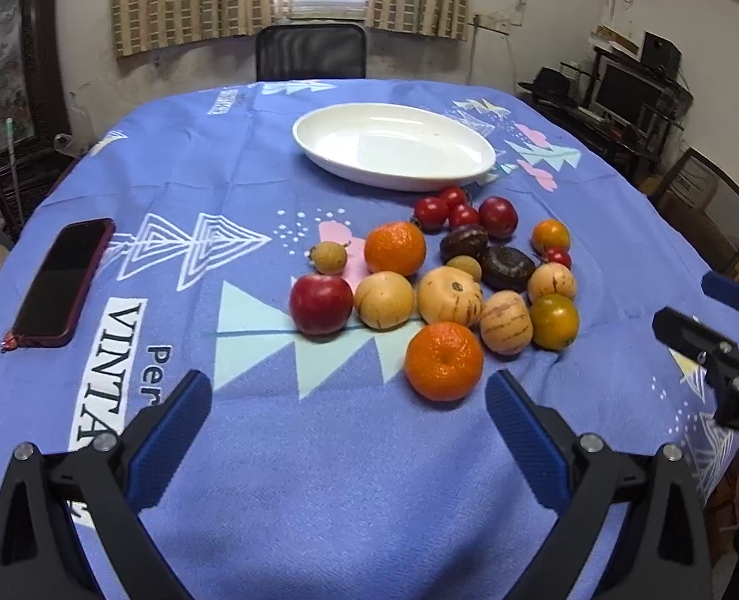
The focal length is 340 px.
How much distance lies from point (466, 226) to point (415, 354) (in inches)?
4.98

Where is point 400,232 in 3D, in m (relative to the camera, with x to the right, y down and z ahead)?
(0.022, -0.048, 0.234)

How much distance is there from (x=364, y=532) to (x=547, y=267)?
215 millimetres

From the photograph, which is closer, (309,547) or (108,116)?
(309,547)

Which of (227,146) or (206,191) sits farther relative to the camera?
(227,146)

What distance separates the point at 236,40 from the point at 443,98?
102.3cm

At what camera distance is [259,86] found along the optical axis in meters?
0.587

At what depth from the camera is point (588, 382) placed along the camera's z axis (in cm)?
19.4

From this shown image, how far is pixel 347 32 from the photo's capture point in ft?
3.110

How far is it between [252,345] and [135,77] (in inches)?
60.62

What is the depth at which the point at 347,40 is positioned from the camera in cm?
96.9

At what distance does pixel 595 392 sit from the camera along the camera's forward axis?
0.619 feet

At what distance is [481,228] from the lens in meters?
0.255

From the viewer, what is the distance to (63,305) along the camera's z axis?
188 mm

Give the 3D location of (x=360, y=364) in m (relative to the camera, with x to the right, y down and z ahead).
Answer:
(-0.005, 0.039, 0.198)

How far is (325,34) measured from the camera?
3.078 ft

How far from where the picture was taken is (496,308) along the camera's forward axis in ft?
0.657

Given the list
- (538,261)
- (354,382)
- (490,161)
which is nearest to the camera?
(354,382)

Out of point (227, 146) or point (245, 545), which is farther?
point (227, 146)

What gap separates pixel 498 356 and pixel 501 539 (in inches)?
4.62

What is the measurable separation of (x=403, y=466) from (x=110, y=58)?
1.709m

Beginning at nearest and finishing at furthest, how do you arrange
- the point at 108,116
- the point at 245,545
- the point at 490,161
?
1. the point at 245,545
2. the point at 490,161
3. the point at 108,116

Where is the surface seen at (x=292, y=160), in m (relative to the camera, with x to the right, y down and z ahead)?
(-0.089, -0.163, 0.364)
